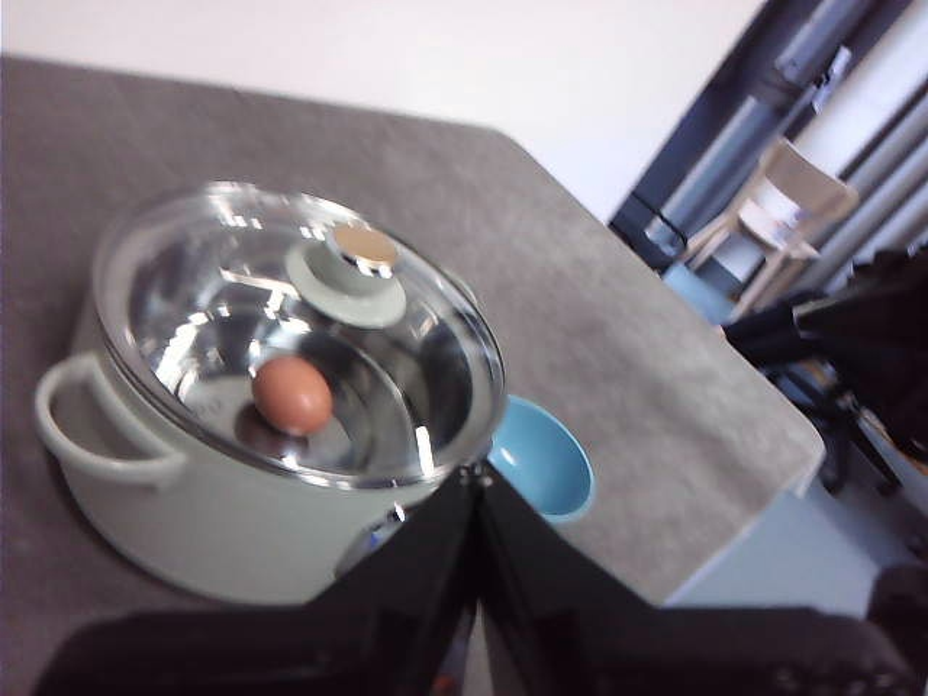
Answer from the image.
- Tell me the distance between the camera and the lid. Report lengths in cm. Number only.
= 43.8
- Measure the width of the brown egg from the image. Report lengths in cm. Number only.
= 4.4
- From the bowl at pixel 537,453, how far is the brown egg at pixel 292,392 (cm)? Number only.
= 23.7
